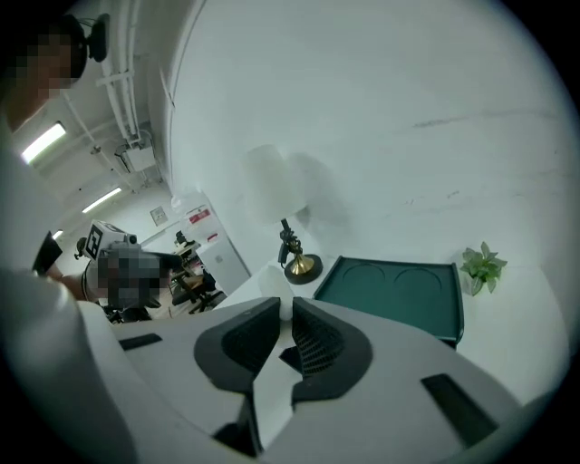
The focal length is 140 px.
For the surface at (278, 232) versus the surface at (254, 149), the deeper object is the surface at (278, 232).
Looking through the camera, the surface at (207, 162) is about 77.0 cm away.
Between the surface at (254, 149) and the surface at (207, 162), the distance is 71.4 cm.
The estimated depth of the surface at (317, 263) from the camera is 43.3 cm.
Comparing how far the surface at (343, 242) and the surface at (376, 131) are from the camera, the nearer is the surface at (376, 131).
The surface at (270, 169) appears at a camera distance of 29.2 cm.
